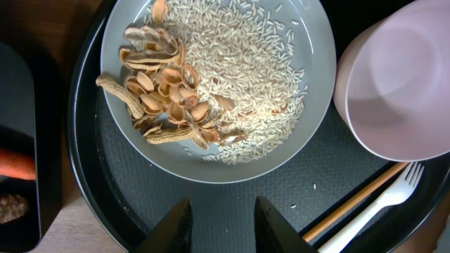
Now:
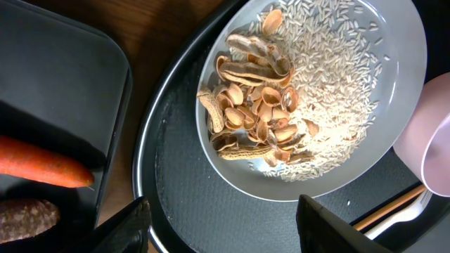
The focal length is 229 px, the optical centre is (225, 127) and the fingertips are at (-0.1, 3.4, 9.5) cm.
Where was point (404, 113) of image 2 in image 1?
[328, 75]
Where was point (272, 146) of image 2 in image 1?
[190, 125]
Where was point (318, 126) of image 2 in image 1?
[231, 100]
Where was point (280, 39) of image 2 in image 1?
[172, 24]
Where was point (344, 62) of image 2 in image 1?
[244, 33]
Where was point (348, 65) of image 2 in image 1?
[251, 36]
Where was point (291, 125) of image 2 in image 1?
[203, 102]
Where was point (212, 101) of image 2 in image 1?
[116, 88]
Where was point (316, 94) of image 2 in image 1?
[215, 67]
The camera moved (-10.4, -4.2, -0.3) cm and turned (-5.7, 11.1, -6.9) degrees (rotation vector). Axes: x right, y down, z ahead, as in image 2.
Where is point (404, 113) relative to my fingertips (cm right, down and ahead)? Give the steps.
Match in image 1: (328, 75)
Lens distortion: small
With the camera's turn undone = (328, 75) rotated by (5.7, -11.1, 6.9) degrees = (287, 65)
Shift in x = 287 - 404 = -117 px
Pixels from centre = 287 - 225 = 62 px
Depth = (focal length * move right - pixels from centre * move ahead) / shift = (229 * (-10.4) - 62 * (-0.3)) / (-117) = (-2381.6 - (-18.6)) / (-117) = -2363 / (-117) = 20.2 cm
Right of the camera ≈ 16.0 cm
Down from the camera ≈ -1.2 cm
From the fingertips = (right, down, depth) - fingertips = (16.0, -1.2, 20.2) - (-0.1, 3.4, 9.5) = (16.1, -4.6, 10.7) cm
Would the fingertips close on that exact spot? no
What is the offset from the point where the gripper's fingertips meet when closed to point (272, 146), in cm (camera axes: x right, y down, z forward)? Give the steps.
Match in image 1: (190, 125)
Lens distortion: small
With the camera's turn undone = (190, 125) rotated by (5.7, -11.1, 6.9) degrees = (144, 94)
Shift in x = 144 - 272 = -128 px
Pixels from centre = 144 - 225 = -81 px
Depth = (focal length * move right - pixels from centre * move ahead) / shift = (229 * (-10.4) - (-81) * (-0.3)) / (-128) = (-2381.6 - 24.3) / (-128) = -2405.9 / (-128) = 18.8 cm
Right of the camera = (x - centre x) * depth / focal length = (272 - 225) * 18.8 / 229 = 3.9 cm
Down from the camera = (y - centre y) * depth / focal length = (146 - 127) * 18.8 / 229 = 1.6 cm
From the fingertips = (right, down, depth) - fingertips = (3.9, 1.6, 18.8) - (-0.1, 3.4, 9.5) = (4.0, -1.8, 9.3) cm
Would the fingertips close on that exact spot? no
